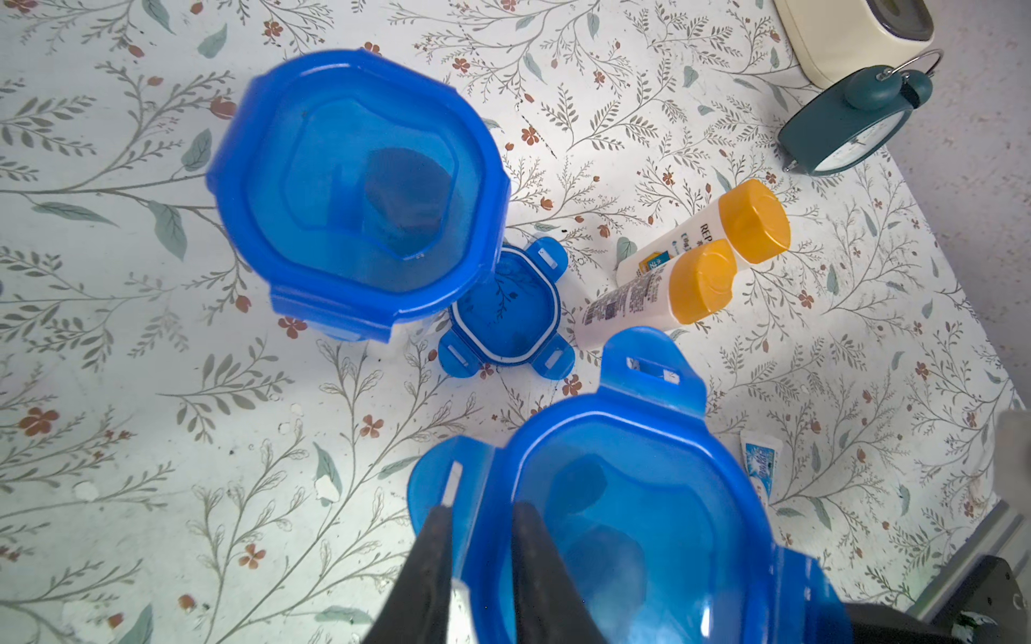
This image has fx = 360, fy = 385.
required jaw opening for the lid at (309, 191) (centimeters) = 9
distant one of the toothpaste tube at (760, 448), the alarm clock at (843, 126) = alarm clock
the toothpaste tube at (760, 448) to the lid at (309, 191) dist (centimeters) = 35
